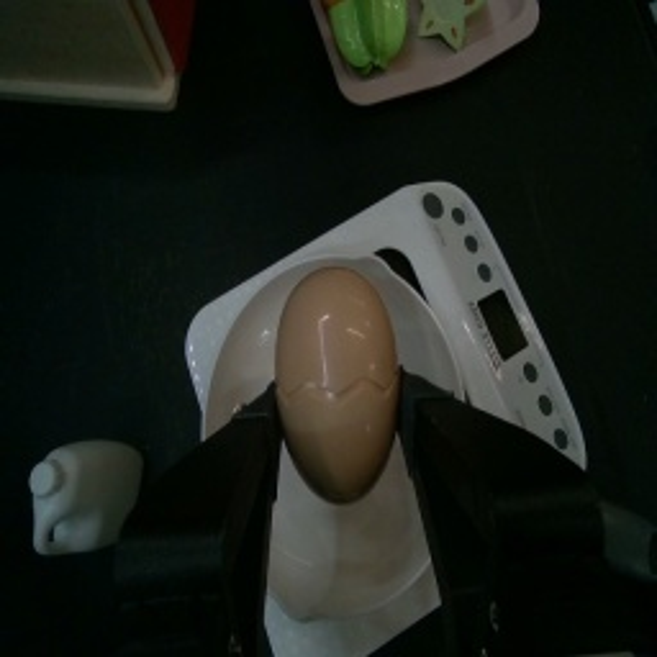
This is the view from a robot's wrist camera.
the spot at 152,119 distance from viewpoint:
285mm
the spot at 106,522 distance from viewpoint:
198mm
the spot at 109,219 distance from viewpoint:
272mm
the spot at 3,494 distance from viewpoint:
239mm
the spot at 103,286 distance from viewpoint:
263mm
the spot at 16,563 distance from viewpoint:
231mm
